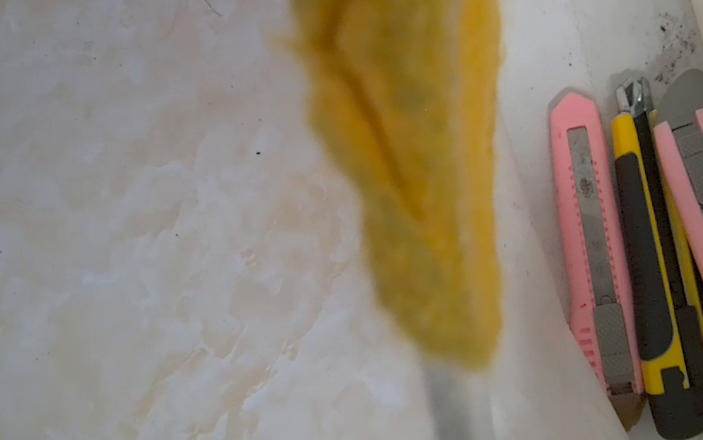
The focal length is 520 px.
Depth reading at the spot at [233, 16] in metres? Number only. Answer: 0.312
Next, the distance between the spot at [233, 16] and the spot at [80, 58]. I need it in metres. Number only. Answer: 0.088
Can you tell if the spot at [136, 62] is closer to the camera than the spot at [577, 31]? Answer: no
Depth estimate for the spot at [116, 363], please. I need it in metres. Number only. Answer: 0.321
Tell me how far into the scene the spot at [80, 58] sits, measured from the camera. I need it in metres. Number only. Answer: 0.339
How far from the spot at [116, 363] is the spot at [136, 62] in metres? Number only. Answer: 0.151
Given 0.7 metres, is the spot at [224, 0] nearer the camera than that? Answer: yes
How much distance separates the camera from the spot at [160, 211] in metres? Number only. Answer: 0.319
